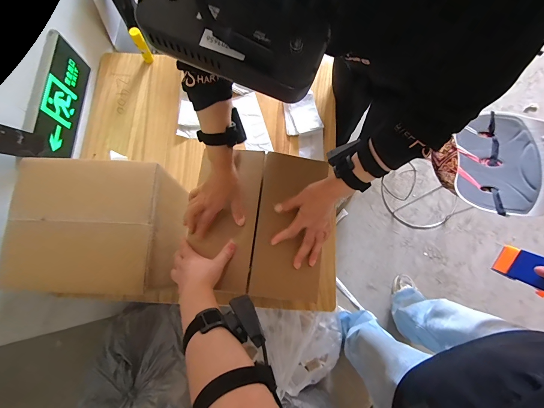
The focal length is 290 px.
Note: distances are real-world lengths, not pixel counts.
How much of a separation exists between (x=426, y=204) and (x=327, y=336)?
0.758 meters

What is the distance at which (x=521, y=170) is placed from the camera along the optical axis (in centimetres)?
92.3

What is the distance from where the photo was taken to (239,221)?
546 millimetres

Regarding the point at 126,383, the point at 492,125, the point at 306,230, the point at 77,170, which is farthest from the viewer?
the point at 492,125

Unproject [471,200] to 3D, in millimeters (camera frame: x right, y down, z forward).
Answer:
(623, -12, 907)

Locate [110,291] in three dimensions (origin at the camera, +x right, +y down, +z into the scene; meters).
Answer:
(-0.302, 0.164, 0.544)

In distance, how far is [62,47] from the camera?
30.27 inches

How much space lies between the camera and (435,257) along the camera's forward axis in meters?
1.286

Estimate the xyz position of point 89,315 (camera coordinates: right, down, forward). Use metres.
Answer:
(-0.560, 0.341, 0.891)

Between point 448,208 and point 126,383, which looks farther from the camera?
point 448,208

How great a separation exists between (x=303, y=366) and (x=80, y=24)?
1.319m

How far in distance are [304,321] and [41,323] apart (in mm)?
775

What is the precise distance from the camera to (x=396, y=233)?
131.2 cm

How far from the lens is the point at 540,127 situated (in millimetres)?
937

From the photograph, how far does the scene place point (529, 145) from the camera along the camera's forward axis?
0.946 meters

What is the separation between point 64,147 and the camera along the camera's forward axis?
0.778 m

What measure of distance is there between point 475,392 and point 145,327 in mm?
910

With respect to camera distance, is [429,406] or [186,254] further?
[186,254]

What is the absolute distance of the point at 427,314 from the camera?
877 millimetres

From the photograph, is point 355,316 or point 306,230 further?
point 355,316

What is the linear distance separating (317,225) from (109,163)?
0.443 meters

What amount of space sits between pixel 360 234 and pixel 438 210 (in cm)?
38.5

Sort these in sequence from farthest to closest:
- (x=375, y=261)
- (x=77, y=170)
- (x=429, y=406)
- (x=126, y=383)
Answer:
(x=375, y=261) → (x=126, y=383) → (x=77, y=170) → (x=429, y=406)
